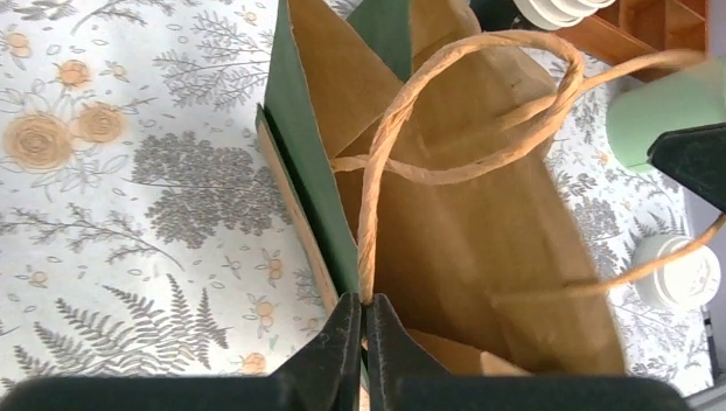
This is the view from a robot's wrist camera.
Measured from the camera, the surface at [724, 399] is 643 mm away.
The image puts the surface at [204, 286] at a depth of 384 mm.
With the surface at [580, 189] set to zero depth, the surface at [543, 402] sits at -547 mm.
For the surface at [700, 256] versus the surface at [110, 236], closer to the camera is the surface at [110, 236].
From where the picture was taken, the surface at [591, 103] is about 608 mm away.
